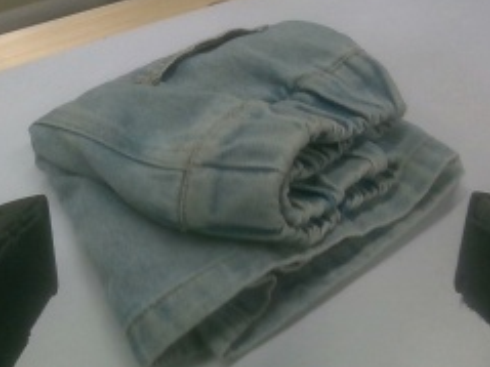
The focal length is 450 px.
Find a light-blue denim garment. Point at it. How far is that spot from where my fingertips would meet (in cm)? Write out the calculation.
Where the fingertips would meet: at (252, 209), depth ~ 11.2 cm
Light-blue denim garment: at (245, 173), depth ~ 17.4 cm
Forward = object depth - fingertip depth = 17.4 - 11.2 = 6.2 cm
Right of the fingertips ~ 0.3 cm
Down from the fingertips ~ -1.1 cm
Distance = sqrt(forward**2 + right**2 + down**2) = sqrt(6.2**2 + 0.3**2 + (-1.1)**2) = 6.3 cm
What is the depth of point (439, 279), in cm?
21.1
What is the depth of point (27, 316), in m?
0.081
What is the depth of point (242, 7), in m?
0.415
